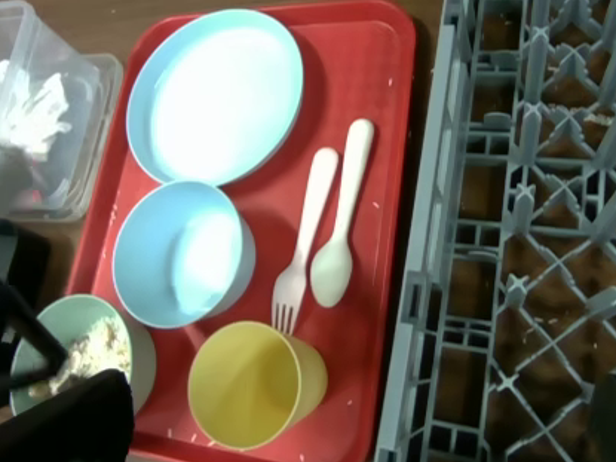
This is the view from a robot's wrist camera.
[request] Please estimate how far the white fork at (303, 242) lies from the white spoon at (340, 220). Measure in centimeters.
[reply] 3.6
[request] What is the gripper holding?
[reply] Nothing clearly visible
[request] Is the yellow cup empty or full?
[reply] Empty
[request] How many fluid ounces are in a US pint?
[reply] There are 16 US fluid ounces in a US pint.
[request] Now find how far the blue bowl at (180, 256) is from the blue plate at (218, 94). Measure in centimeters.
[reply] 16.0
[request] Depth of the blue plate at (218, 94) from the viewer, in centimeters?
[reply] 47.4
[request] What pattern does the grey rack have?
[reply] An open lattice grid
